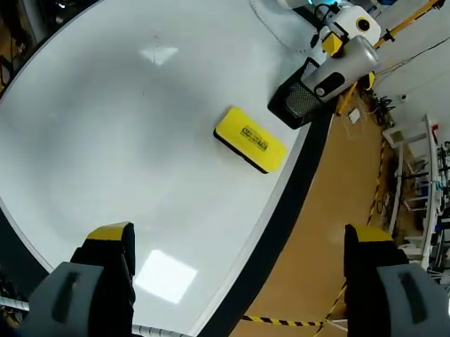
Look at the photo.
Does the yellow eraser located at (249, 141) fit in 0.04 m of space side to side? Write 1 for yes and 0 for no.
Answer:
0
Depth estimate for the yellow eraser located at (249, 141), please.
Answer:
0.271 m.
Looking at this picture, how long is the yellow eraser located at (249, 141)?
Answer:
0.109 m.
